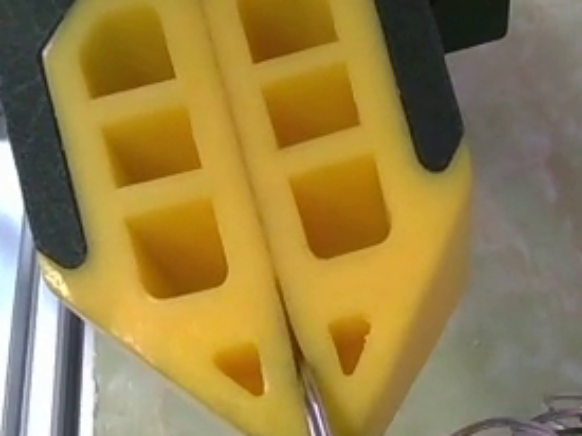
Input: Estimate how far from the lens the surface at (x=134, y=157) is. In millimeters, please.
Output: 101 mm
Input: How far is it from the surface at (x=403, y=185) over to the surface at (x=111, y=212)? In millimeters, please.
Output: 33 mm
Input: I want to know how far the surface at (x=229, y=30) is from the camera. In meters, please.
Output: 0.097 m
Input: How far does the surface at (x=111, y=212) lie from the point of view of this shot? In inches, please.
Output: 3.8 in
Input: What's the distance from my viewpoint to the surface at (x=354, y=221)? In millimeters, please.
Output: 102 mm
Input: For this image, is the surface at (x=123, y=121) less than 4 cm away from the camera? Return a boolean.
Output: false
